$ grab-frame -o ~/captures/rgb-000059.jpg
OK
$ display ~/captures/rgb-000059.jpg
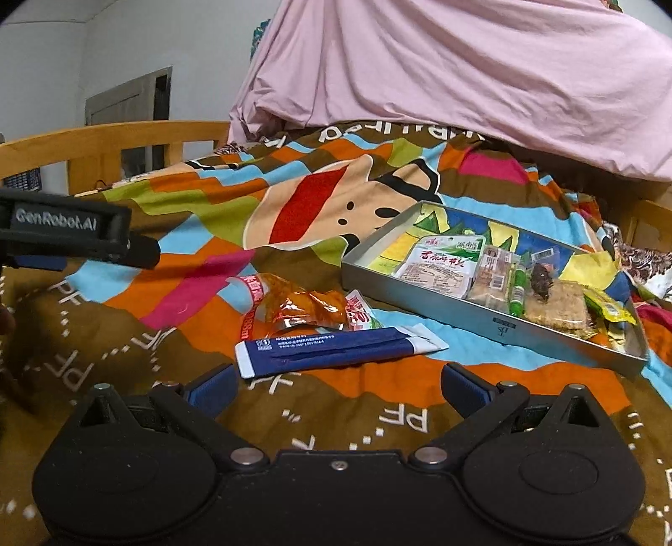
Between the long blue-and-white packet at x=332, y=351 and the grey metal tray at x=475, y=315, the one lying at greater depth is the grey metal tray.
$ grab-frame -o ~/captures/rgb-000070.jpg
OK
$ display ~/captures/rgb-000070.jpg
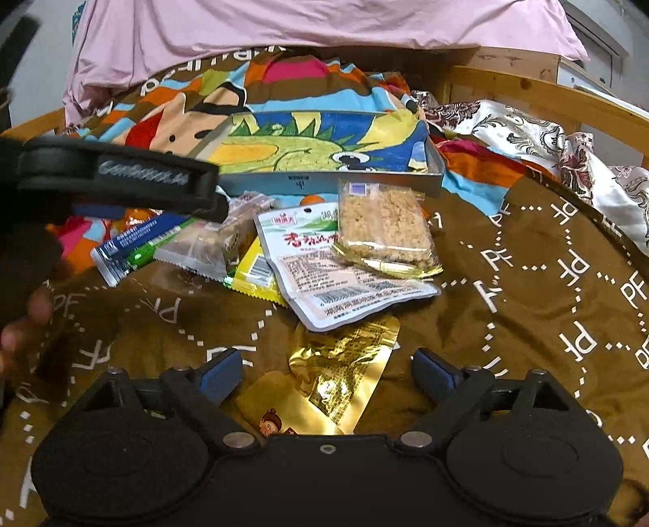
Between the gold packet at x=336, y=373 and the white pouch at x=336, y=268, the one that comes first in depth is the gold packet.
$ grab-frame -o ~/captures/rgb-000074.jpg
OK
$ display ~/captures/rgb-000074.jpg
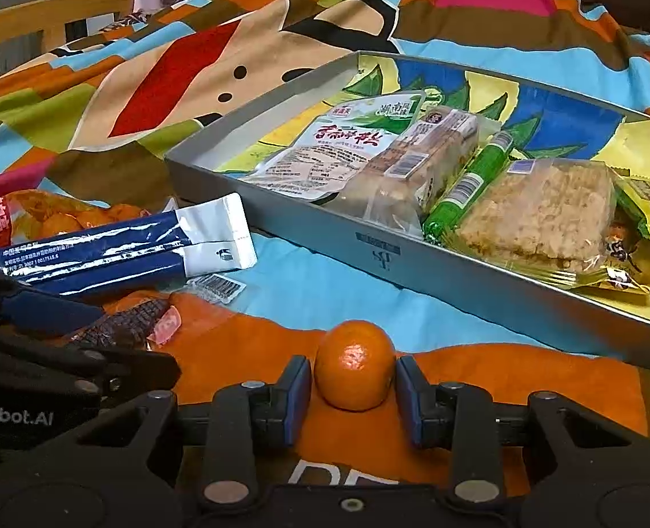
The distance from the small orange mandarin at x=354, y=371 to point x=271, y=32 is 42.6 cm.
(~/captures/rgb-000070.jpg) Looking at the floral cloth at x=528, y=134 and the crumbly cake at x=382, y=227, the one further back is the floral cloth.
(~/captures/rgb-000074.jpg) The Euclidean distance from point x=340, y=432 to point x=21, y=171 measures 29.7 cm.
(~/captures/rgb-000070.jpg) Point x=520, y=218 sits 25.3 cm from the camera.
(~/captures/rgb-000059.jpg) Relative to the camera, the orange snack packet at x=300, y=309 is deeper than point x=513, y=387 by 18.1 cm.
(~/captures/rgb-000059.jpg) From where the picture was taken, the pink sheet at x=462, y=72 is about 59.8 cm away.
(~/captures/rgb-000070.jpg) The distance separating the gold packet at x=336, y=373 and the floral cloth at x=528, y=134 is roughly 48.3 cm.
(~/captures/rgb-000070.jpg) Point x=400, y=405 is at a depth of 13.8 cm.
